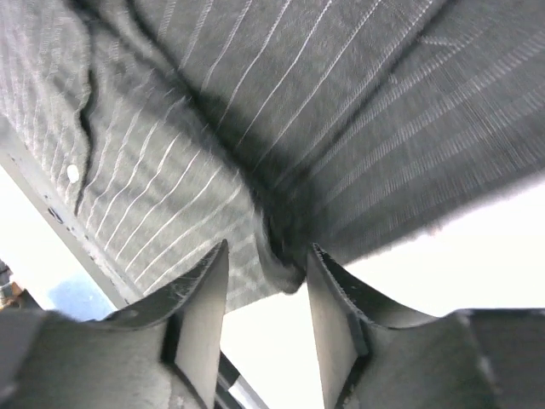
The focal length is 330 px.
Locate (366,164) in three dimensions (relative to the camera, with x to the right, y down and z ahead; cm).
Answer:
(3.7, -1.6, 13.0)

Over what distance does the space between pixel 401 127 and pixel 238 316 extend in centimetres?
18.5

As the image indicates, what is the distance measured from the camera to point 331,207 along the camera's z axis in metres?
0.147

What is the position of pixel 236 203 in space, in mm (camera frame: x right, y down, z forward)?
(-17, -1, 159)

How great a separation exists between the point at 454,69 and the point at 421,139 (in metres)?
0.024

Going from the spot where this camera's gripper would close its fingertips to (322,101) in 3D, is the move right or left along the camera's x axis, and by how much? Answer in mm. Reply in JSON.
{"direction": "right", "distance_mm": 22}

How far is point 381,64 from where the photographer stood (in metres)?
0.112

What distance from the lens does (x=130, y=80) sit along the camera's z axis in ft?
0.546

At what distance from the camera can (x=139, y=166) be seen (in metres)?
0.187

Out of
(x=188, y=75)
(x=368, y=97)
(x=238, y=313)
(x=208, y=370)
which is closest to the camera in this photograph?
(x=208, y=370)

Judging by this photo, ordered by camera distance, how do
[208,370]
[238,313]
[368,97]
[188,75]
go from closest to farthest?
[208,370] < [368,97] < [188,75] < [238,313]

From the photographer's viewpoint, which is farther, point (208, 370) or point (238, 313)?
point (238, 313)

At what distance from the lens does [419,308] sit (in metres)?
0.149

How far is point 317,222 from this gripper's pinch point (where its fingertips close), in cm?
2.7

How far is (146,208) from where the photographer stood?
0.203 metres

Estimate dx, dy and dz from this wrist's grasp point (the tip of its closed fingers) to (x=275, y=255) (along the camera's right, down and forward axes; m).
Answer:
(0.004, 0.003, 0.011)

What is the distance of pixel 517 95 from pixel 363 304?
75 mm

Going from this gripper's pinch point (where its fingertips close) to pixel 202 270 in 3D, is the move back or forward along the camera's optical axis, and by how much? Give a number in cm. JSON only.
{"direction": "back", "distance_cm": 4.0}

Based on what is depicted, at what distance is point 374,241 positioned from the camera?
14.6 centimetres

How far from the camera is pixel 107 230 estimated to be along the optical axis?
251 millimetres

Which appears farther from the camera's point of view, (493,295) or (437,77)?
(493,295)

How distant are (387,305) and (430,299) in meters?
0.078

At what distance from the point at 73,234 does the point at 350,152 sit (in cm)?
35.1

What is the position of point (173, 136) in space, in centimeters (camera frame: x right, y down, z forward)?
(-4.8, -3.3, 16.2)

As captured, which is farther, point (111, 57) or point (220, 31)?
point (111, 57)

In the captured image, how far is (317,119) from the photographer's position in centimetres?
13.3
